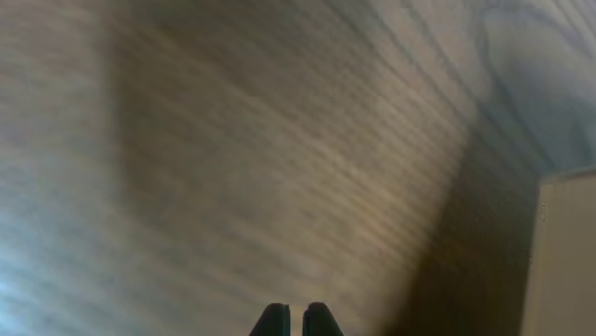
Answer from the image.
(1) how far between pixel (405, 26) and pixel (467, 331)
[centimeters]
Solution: 17.8 centimeters
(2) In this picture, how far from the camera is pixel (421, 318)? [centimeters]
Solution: 24.7 centimeters
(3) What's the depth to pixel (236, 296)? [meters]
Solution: 0.196 meters
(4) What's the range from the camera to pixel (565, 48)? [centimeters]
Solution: 27.7 centimeters
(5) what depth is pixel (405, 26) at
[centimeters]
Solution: 22.2 centimeters
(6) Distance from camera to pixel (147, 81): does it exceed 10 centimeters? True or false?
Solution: True
